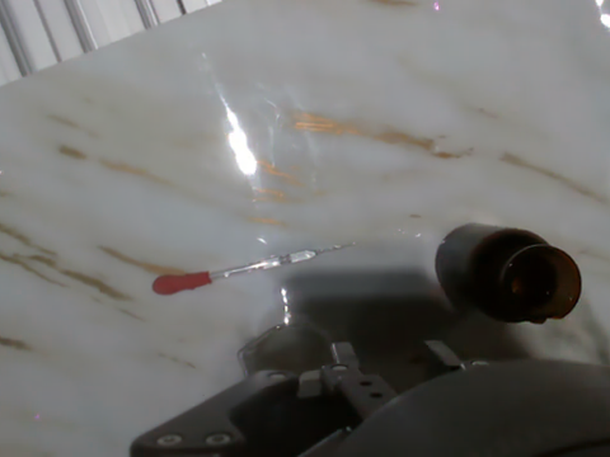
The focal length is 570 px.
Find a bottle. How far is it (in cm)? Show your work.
Location: (507, 274)
Endpoints: (502, 320), (513, 229)
Apparent size = √((513 − 502)² + (320 − 229)²) = 92 px
Physical size ≈ 5.3 cm
Depth = focal length × physical size / apparent size = 570 × 5.3 / 92 = 32.8 cm
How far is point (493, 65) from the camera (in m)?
0.40
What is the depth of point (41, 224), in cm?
39.5
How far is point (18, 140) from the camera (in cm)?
39.1
